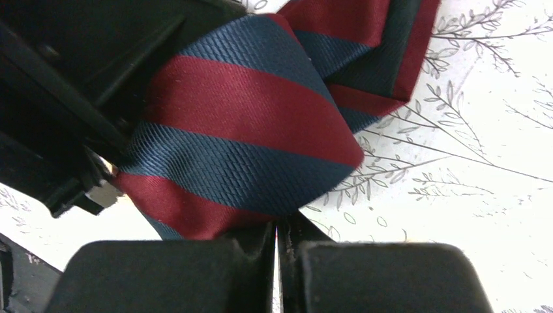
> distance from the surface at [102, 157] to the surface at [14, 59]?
Approx. 1.3 inches.
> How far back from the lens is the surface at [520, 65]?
Approx. 4.2 inches.
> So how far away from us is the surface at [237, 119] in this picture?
Approx. 3.1 inches.
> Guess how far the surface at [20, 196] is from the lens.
Approx. 9.2 inches.
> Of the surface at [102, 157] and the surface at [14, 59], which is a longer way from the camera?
The surface at [102, 157].
